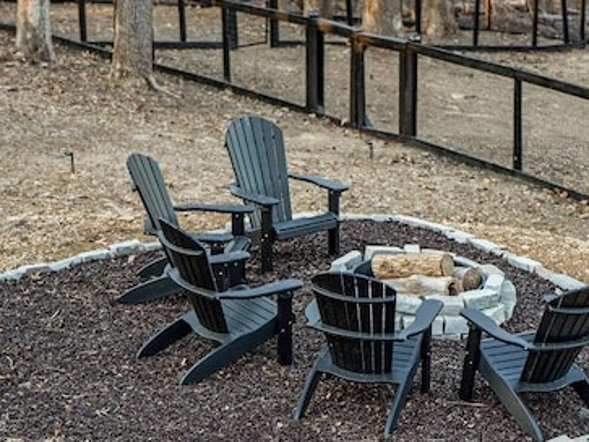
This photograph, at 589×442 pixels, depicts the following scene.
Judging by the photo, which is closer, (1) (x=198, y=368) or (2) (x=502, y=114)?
(1) (x=198, y=368)

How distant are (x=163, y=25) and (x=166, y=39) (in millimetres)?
1534

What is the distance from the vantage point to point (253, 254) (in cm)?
889

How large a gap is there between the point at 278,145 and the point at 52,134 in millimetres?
4239

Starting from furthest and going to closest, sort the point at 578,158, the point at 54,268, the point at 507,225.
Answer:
1. the point at 578,158
2. the point at 507,225
3. the point at 54,268

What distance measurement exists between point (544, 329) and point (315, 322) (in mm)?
1078

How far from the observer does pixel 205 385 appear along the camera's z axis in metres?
6.93

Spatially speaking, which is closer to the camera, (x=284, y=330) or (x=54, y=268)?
(x=284, y=330)

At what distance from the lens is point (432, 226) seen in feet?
32.3

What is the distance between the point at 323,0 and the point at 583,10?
4.04 meters

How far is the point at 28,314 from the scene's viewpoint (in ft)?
26.6

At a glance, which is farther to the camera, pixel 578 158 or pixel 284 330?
pixel 578 158

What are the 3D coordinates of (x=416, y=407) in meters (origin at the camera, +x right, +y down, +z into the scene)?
(0.58, 0.89, 6.65)

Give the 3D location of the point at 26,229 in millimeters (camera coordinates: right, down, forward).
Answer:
(-1908, 64, 10051)

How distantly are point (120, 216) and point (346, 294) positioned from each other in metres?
4.30

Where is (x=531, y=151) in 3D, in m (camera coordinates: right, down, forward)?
(2.42, -0.71, 14.05)

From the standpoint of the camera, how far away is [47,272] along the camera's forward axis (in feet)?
29.1

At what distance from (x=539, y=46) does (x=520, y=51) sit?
582 mm

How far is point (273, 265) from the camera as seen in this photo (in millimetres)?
8799

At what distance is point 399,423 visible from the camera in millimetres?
6474

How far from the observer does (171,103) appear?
47.9 ft

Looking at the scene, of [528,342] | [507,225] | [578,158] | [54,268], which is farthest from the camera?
[578,158]

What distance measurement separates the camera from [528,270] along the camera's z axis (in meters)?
8.94
